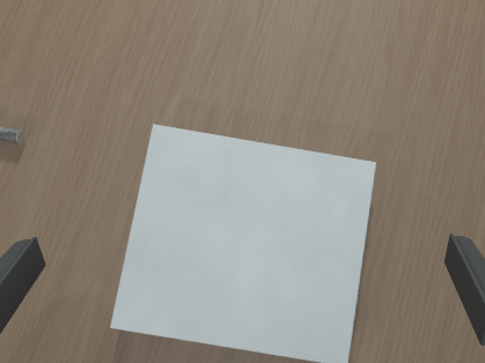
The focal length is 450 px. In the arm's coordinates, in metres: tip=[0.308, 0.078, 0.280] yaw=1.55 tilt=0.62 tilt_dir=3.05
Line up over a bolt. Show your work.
Bolt: at (4, 134)
Going straight down, the gripper lands at: (260, 212)
Gap right in the picture ≈ -0.208 m
Gap up in the picture ≈ 0.064 m
Picture right, in the arm's axes = (cos(yaw), sin(yaw)) = (cos(1.55), sin(1.55)) = (0.021, 1.000)
Picture up, in the arm's axes = (-sin(yaw), cos(yaw)) = (-1.000, 0.021)
Move = gap right × picture right + gap up × picture up = -0.208 × (0.021, 1.000) + 0.064 × (-1.000, 0.021) = (-0.068, -0.207) m
New position = tip + move = (0.308, 0.078) + (-0.068, -0.207) = (0.240, -0.129) m
Distance to move = √((-0.068)² + (-0.207)²) = 0.218 m
Lined up to begin with (within 0.02 m)? 0.218 ≥ 0.02, so no
